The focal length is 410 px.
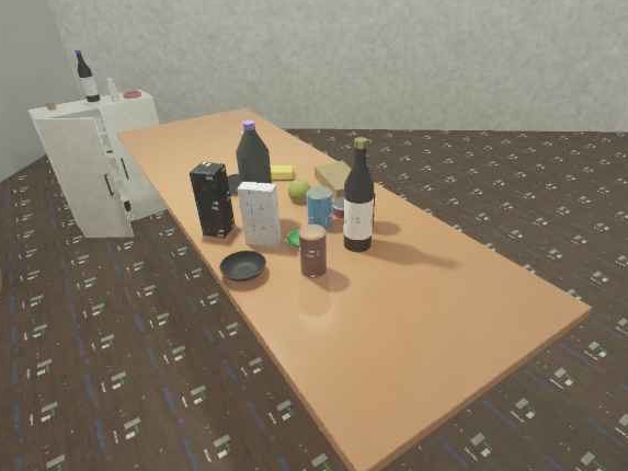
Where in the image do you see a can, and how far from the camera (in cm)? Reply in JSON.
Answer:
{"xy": [319, 206], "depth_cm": 115.0}

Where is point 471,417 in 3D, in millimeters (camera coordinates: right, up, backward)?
(644, -744, -1642)

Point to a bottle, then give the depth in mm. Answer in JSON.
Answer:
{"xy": [358, 202], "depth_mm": 1017}

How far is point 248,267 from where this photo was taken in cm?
105.6

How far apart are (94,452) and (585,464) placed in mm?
1852

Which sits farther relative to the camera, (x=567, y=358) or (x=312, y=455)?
(x=567, y=358)

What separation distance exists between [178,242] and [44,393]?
119.2 cm

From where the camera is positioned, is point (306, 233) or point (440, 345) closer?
point (440, 345)

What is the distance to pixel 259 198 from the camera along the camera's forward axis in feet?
3.48

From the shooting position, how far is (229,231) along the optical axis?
120.5 cm

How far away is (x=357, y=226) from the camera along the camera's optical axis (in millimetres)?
1056

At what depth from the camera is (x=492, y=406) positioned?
5.507 feet

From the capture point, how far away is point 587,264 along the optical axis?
2437 millimetres

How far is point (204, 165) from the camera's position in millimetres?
1120

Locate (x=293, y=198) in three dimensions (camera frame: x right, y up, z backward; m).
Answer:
(-0.067, 0.118, -1.317)

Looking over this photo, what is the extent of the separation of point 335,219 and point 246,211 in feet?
0.96

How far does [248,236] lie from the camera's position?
3.727 feet

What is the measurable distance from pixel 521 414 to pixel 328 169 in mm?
1272

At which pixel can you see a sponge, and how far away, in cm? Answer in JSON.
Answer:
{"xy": [282, 172], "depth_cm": 146.0}

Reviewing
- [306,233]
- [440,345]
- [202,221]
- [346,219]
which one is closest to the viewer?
[440,345]
